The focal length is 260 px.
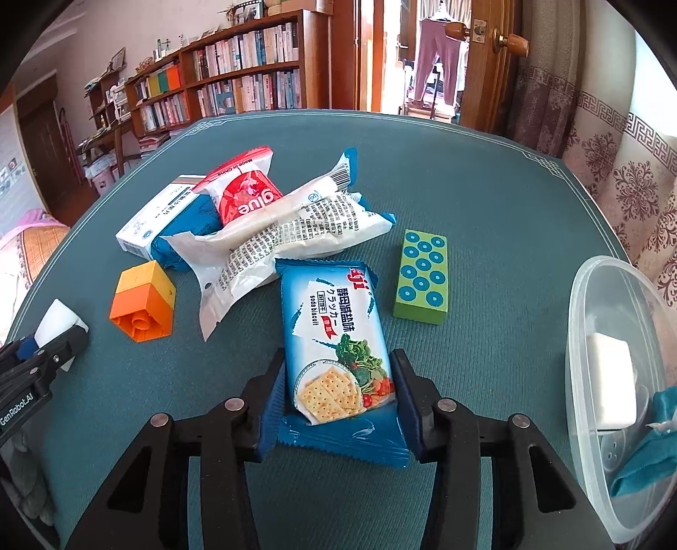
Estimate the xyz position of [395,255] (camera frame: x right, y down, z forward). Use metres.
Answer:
(0.038, -0.021, 0.171)

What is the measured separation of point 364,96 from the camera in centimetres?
109.9

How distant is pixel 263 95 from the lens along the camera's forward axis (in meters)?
0.999

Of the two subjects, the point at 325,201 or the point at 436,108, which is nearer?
the point at 325,201

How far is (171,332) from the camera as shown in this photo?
138 mm

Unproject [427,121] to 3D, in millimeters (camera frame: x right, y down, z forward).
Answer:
(147, -279, 356)

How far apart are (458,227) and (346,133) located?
21.8 centimetres

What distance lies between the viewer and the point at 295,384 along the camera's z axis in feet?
0.328

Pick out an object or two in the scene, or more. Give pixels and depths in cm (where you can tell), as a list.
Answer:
- red bag (243, 195): 16.1 cm
- blue soda cracker packet (334, 351): 10.8 cm
- white wrapper (288, 237): 13.7 cm
- teal cloth (648, 449)
- clear plastic tub (593, 330)
- green dotted block (421, 277): 14.1 cm

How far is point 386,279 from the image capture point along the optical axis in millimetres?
158

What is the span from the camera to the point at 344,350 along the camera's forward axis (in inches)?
4.26

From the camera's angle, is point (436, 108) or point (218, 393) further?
point (436, 108)

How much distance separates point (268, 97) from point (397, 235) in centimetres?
127.4

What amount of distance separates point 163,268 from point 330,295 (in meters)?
0.143

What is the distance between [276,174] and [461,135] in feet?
0.972

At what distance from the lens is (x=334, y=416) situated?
93mm

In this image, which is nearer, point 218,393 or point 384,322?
point 218,393

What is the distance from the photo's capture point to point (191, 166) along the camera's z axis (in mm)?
282
